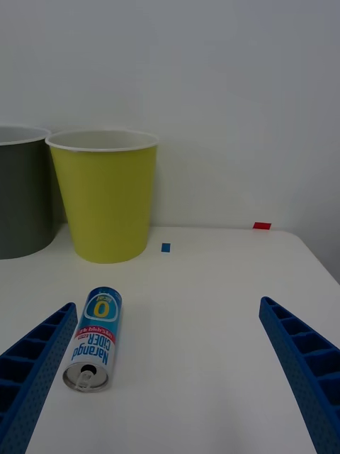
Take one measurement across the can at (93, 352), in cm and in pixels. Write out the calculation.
True span ~ 13.5 cm
Opposite edges: (83, 391), (111, 289)
Span in the image = sqrt((111 - 83)**2 + (391 - 289)**2) = 106 px
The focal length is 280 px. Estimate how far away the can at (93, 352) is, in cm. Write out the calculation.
Distance from the camera = focal length * true span / span in the image = 280 * 13.5 / 106 = 35.7 cm
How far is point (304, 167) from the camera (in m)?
0.65
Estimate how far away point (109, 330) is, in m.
0.35
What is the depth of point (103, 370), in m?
0.31
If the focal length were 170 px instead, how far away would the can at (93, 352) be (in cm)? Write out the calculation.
Distance from the camera = focal length * true span / span in the image = 170 * 13.5 / 106 = 21.7 cm
